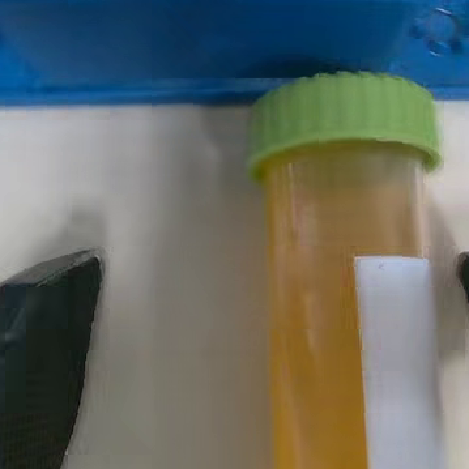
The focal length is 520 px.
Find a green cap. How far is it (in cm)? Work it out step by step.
Position in the image: (346, 106)
Edge pixels: (252, 126), (434, 118)
Size in the image = sqrt((434 - 252)^2 + (126 - 118)^2) = 182 px
True size: about 3.2 cm
Depth = focal length * true size / size in the image = 520 * 3.2 / 182 = 9.1 cm
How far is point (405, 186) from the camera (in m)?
0.09
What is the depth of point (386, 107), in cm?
8.6
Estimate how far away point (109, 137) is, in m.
0.11
